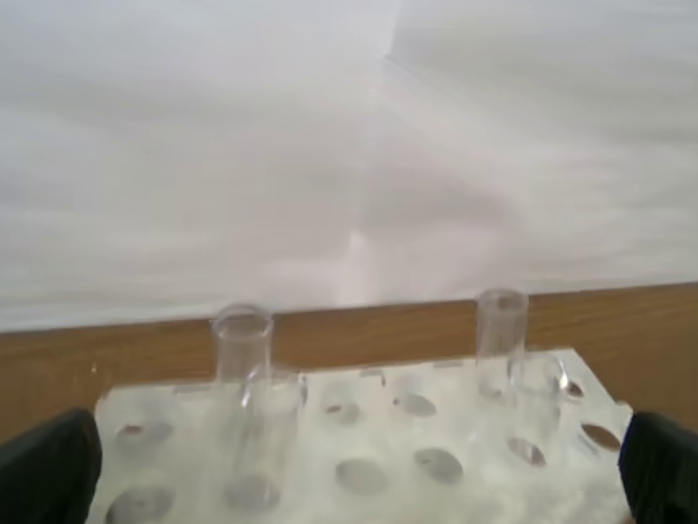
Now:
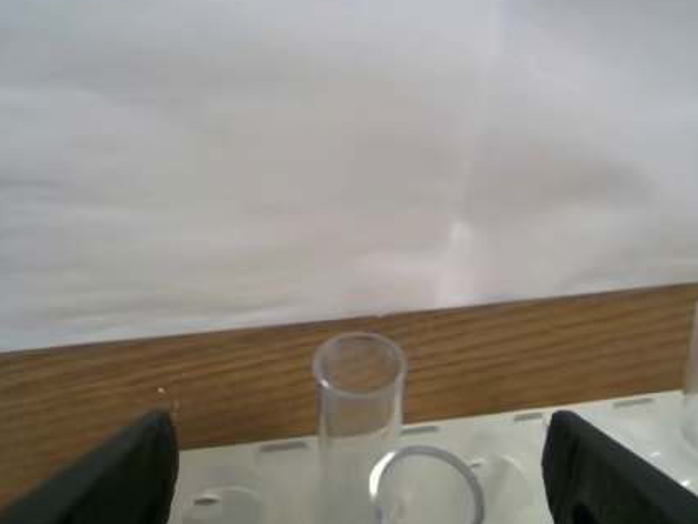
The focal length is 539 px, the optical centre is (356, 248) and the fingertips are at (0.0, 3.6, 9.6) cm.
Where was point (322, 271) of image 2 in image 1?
[238, 272]
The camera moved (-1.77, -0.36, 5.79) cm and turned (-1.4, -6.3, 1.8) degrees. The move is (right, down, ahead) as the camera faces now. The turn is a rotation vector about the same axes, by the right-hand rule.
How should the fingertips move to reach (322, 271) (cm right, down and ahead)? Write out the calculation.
In image 1: (238, 272)
Lens distortion: small
Without the rotation = (238, 272) rotated by (1.4, 6.3, -1.8) degrees = (300, 261)
Parallax in x = 300 - 322 = -22 px
Pixels from centre = 300 - 356 = -56 px
Depth = (focal length * move right - pixels from centre * move ahead) / parallax = (539 * (-1.77) - (-56) * 5.79) / (-22) = (-954.03 - (-324.24)) / (-22) = -629.79 / (-22) = 28.6 cm
Right of the camera = (x - centre x) * depth / focal length = (322 - 356) * 28.6 / 539 = -1.8 cm
Down from the camera = (y - centre y) * depth / focal length = (271 - 248) * 28.6 / 539 = 1.2 cm
Offset = (right, down, depth) - fingertips = (-1.8, 1.2, 28.6) - (0.0, 3.6, 9.6) = (-1.8, -2.4, 19.0) cm
Would the fingertips close on that exact spot? no
